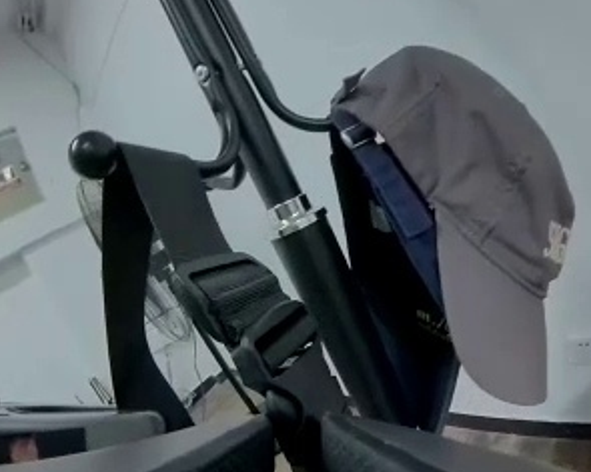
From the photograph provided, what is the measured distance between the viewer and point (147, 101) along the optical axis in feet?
4.385

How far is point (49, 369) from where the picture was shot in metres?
1.486

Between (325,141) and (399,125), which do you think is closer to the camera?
(399,125)

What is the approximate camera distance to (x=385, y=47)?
63.8 centimetres

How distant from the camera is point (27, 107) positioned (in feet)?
5.347

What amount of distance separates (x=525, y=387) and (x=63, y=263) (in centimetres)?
223.4

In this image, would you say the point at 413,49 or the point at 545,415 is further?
the point at 545,415

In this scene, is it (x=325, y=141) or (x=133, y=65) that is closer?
(x=325, y=141)

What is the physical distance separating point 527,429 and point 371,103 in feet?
3.602

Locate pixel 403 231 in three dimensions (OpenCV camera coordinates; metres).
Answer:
(0.073, -0.004, 0.199)

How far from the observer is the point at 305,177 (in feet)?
3.044

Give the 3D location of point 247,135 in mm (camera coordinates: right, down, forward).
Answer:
(-35, -74, 216)

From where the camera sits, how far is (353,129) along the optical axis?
210mm

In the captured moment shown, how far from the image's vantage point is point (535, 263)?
17.3 centimetres

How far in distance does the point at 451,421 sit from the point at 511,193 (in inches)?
42.58

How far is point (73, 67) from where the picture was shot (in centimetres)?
172.3

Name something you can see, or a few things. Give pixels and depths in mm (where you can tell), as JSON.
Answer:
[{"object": "grey cap", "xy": [469, 209], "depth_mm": 184}, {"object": "black webbing strap", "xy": [249, 319]}]

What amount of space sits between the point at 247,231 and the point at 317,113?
1.982ft
